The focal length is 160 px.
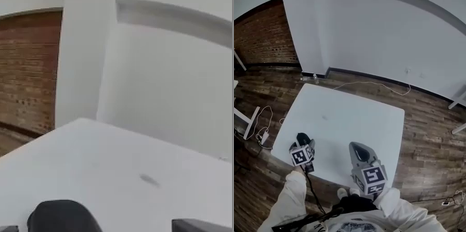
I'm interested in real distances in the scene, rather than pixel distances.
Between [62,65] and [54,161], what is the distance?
1.051 meters

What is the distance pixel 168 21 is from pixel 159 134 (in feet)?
2.866

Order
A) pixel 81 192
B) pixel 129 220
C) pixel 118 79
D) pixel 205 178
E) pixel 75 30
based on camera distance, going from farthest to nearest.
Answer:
pixel 118 79
pixel 75 30
pixel 205 178
pixel 81 192
pixel 129 220

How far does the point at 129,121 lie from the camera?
1347 mm

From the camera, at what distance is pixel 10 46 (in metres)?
1.377

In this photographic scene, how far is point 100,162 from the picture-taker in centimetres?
31.9

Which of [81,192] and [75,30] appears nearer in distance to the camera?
[81,192]

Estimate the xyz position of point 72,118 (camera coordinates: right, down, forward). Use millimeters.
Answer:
(-354, 10, 1258)

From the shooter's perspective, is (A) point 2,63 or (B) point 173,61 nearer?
(B) point 173,61

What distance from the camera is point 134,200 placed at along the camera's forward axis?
0.236 m

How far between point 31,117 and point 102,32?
107.3 centimetres

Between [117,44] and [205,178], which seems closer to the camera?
[205,178]

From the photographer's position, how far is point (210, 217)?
226 millimetres

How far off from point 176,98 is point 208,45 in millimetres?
463

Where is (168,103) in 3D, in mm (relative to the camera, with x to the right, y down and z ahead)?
(407, -104, 1253)

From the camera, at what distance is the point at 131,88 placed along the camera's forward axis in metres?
1.286

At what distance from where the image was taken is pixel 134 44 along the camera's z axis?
120.5 centimetres

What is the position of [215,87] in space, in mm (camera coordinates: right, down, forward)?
(753, -233, 1149)

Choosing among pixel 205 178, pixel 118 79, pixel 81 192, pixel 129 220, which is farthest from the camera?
pixel 118 79

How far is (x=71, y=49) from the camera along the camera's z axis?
1.141 meters

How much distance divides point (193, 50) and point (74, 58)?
2.866ft

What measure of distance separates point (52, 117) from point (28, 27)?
35.70 inches

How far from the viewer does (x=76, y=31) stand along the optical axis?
110.6cm
